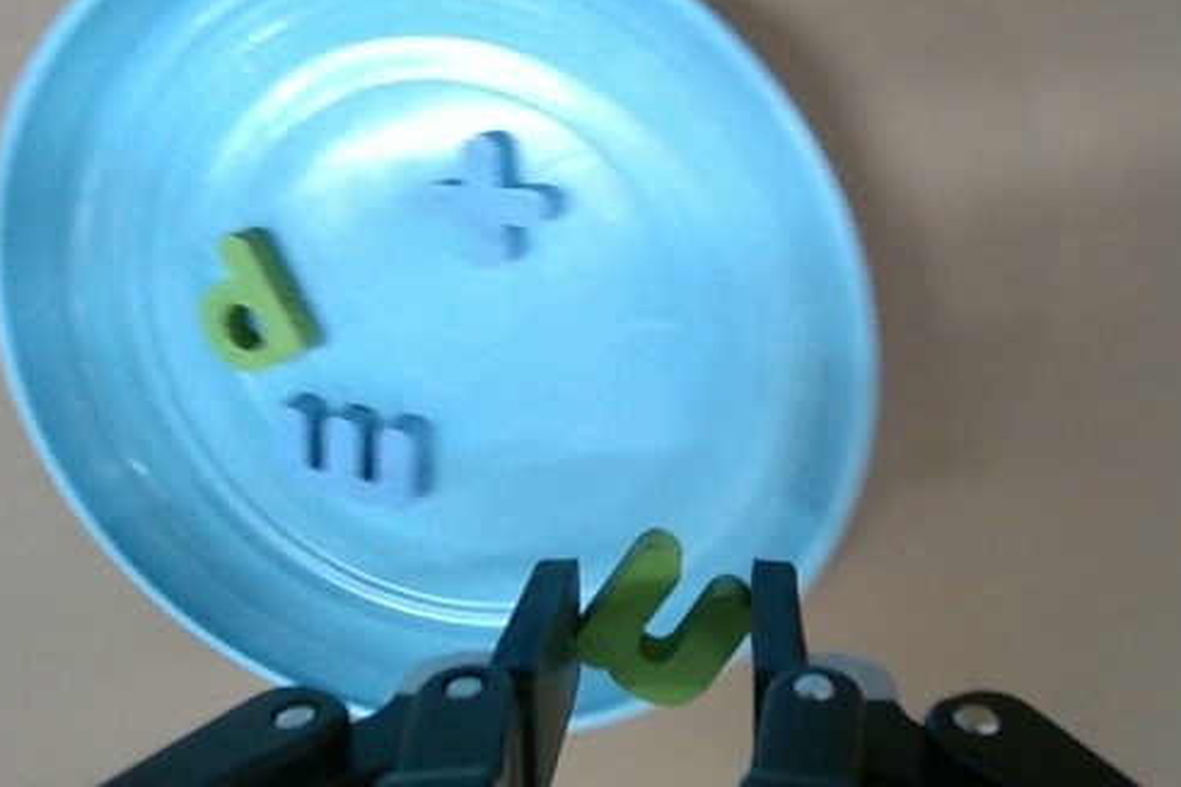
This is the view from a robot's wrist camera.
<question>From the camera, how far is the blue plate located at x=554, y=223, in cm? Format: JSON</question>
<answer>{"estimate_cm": 21.4}</answer>
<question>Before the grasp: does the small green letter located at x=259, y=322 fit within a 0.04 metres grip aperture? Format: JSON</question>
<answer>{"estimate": true}</answer>
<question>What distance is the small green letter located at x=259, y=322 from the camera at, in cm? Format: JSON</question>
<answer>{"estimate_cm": 22.6}</answer>
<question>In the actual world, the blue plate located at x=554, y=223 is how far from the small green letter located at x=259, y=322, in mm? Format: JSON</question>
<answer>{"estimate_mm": 79}</answer>
